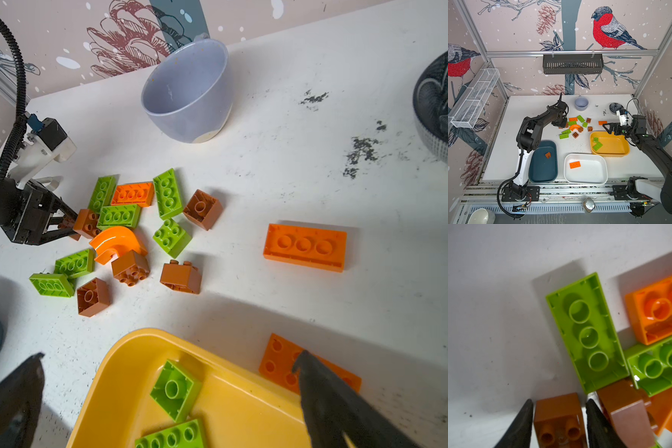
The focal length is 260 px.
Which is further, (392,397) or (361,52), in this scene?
(361,52)

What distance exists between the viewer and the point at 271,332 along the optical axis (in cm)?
23.8

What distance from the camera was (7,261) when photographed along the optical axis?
38.8 centimetres

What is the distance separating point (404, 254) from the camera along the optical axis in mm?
238

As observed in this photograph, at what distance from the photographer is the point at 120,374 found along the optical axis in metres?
0.21

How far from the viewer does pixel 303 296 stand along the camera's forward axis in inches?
9.61

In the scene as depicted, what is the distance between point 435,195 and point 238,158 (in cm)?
18.1

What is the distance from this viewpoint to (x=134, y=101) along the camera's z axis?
0.46 metres

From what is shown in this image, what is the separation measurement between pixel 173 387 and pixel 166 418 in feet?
0.10

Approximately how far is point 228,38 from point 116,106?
0.23 m

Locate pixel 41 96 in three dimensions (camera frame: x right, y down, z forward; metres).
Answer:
(-0.516, -0.340, 0.637)

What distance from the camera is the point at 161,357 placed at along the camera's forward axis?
0.24m

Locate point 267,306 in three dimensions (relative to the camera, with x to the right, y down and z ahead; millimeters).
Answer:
(37, 70, 248)

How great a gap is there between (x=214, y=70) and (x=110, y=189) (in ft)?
0.70

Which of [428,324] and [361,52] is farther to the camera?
[361,52]

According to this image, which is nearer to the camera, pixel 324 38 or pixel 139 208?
pixel 139 208

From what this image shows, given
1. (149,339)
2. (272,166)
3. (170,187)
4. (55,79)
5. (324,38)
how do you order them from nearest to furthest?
1. (149,339)
2. (272,166)
3. (170,187)
4. (324,38)
5. (55,79)

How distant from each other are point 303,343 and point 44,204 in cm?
31.2

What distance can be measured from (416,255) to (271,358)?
136 millimetres

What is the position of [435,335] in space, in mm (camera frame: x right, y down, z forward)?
(141, 72, 213)

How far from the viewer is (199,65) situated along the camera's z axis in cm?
34.6

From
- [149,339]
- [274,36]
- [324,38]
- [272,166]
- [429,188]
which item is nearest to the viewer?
[149,339]

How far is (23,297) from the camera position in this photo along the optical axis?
0.34 m
